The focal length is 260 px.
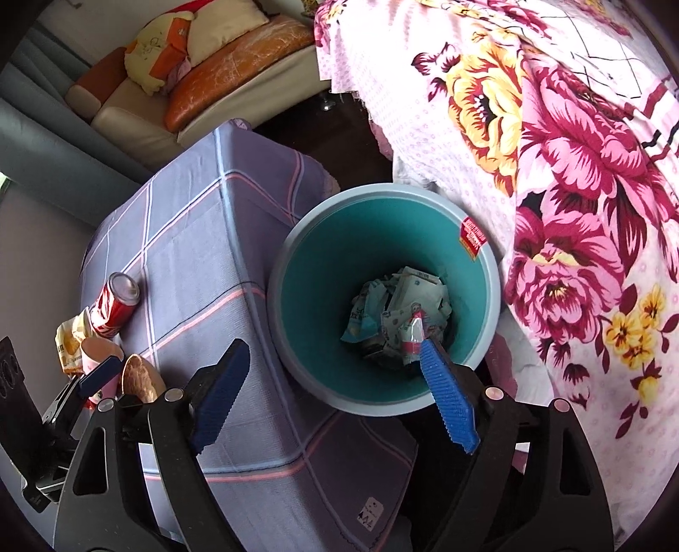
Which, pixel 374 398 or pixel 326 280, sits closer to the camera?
pixel 374 398

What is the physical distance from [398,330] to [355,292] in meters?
0.11

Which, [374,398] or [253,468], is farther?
[374,398]

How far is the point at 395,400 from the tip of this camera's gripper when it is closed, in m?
0.13

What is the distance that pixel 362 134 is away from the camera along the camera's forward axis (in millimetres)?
931

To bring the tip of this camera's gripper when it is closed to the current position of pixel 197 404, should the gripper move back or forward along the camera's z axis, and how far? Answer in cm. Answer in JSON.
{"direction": "back", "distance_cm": 6.2}

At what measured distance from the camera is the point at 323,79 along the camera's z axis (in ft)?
1.55

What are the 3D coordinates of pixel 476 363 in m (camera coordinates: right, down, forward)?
(0.122, 0.077, 0.191)

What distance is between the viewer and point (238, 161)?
0.30 meters

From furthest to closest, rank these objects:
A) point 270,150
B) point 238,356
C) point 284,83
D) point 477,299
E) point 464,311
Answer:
point 284,83 > point 270,150 > point 464,311 > point 477,299 > point 238,356

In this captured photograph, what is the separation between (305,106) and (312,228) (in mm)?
1057

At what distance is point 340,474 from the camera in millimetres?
214

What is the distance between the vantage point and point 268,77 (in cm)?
70.1

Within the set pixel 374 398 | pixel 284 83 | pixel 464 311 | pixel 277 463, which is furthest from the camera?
pixel 284 83

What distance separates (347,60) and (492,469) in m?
0.50

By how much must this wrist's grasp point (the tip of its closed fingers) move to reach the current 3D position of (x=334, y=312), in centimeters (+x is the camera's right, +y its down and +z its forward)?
(-0.3, 2.4, 28.1)

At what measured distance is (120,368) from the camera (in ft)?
0.84

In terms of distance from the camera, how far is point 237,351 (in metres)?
0.10

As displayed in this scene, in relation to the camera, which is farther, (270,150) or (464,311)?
(270,150)

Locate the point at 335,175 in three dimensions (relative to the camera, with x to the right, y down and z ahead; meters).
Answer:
(-0.001, -0.369, 0.927)

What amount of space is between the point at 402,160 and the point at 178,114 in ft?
2.89

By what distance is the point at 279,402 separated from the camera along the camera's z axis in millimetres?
195

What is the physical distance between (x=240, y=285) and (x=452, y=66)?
0.27 meters

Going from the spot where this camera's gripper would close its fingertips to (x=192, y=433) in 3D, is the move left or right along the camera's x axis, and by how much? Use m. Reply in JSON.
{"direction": "left", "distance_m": 0.043}

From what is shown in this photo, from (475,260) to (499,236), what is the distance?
1.42 inches

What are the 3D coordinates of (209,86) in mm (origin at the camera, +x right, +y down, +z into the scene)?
(-450, -671, 674)

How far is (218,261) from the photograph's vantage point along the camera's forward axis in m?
0.24
